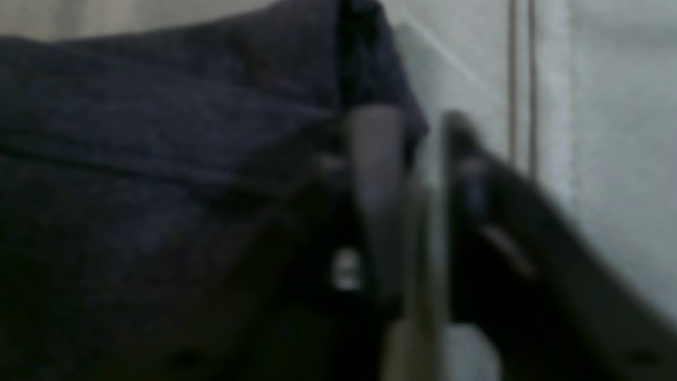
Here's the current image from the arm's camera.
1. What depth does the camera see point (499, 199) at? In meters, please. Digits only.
0.085
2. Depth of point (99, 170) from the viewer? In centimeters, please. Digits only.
13.7
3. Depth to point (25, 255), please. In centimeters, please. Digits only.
13.7
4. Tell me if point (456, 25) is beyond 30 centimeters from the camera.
No.
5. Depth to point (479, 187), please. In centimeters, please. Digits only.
8.8
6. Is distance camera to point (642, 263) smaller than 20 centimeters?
Yes.
